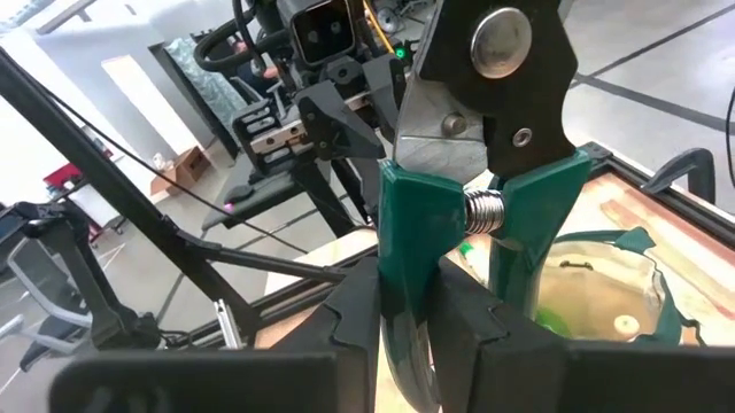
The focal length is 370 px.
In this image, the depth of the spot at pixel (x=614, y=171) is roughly 62.5 cm.
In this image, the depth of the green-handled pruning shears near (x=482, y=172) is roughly 8.8 cm.
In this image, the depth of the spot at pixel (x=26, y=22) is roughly 399.9 cm.
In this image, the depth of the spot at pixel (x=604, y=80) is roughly 257.6 cm.
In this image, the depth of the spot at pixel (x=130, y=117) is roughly 485.6 cm.
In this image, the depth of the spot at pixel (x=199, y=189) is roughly 486.5 cm.
